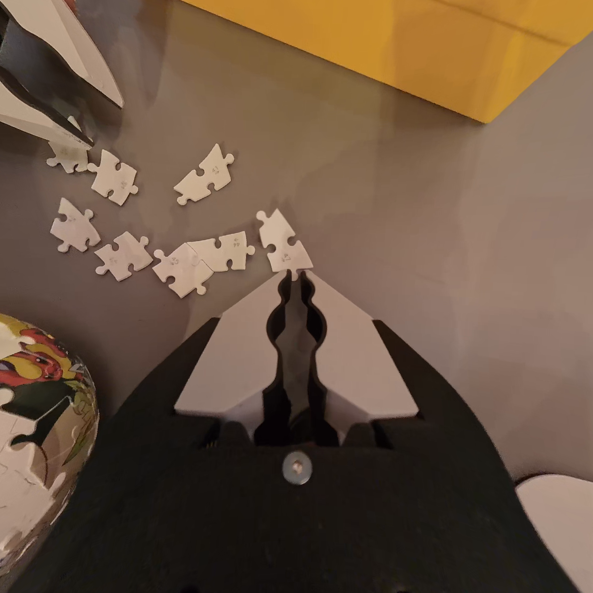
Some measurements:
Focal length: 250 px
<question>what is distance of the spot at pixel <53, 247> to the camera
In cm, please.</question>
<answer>17.2 cm from the camera.</answer>
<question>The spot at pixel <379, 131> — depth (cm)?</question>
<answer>15.6 cm or so.</answer>
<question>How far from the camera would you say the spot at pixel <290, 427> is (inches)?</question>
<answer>It's roughly 5.9 in from the lens.</answer>
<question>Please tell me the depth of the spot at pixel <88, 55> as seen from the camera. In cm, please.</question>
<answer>That's 13.4 cm.</answer>
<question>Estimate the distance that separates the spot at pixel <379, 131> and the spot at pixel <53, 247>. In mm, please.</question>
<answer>I'd say 231 mm.</answer>
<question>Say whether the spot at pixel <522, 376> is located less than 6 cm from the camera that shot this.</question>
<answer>No</answer>
